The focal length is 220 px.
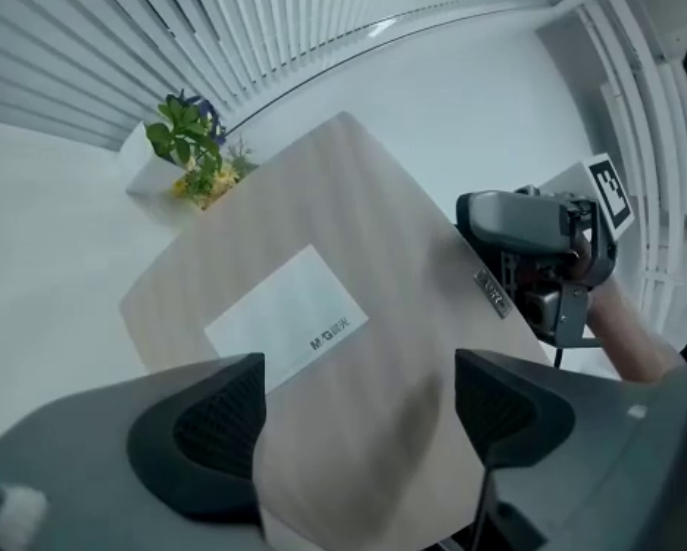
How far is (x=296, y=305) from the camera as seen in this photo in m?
0.13

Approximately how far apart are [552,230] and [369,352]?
4.90 inches

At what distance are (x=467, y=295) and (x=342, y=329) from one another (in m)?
0.08

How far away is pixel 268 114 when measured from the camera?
41.8cm

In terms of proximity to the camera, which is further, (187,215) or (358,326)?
(187,215)

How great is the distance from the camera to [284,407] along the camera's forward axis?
12.9 cm

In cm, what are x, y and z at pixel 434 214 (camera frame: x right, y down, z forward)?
(5.6, -3.7, 12.6)

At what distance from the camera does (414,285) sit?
0.412 ft

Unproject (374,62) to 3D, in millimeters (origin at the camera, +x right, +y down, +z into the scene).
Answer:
(68, -548, 418)

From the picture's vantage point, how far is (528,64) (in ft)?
2.00

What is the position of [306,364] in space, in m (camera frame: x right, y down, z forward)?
(-0.022, 0.052, 0.128)

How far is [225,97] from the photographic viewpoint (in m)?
0.32

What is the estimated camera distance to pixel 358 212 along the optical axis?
0.425 feet

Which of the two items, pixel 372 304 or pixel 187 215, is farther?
pixel 187 215

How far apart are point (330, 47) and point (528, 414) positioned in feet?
2.06

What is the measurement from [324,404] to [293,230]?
0.346ft

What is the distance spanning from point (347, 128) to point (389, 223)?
0.244ft

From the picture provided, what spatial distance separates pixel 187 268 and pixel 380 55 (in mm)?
640

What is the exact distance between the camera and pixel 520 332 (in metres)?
0.12

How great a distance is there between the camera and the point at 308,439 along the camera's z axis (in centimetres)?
12.8
